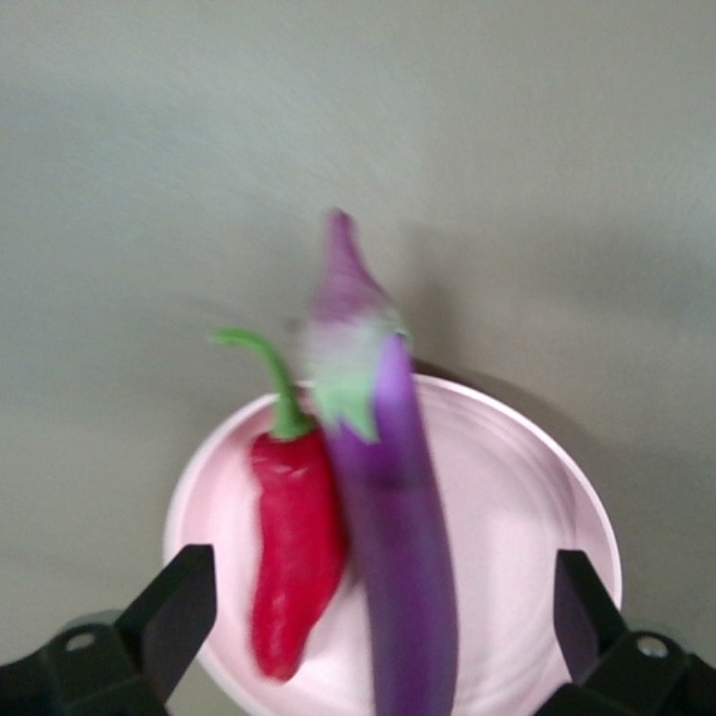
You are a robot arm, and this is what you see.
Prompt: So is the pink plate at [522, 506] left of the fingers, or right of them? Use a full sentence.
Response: With the gripper as reference, the pink plate at [522, 506] sits to the right.

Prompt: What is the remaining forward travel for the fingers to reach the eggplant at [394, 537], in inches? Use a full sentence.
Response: The axial distance from the jaws to the eggplant at [394, 537] is 1.8 in.

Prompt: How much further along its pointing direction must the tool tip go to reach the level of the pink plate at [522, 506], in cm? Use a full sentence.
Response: The remaining forward travel before the fingers are even with the pink plate at [522, 506] is 8.5 cm.

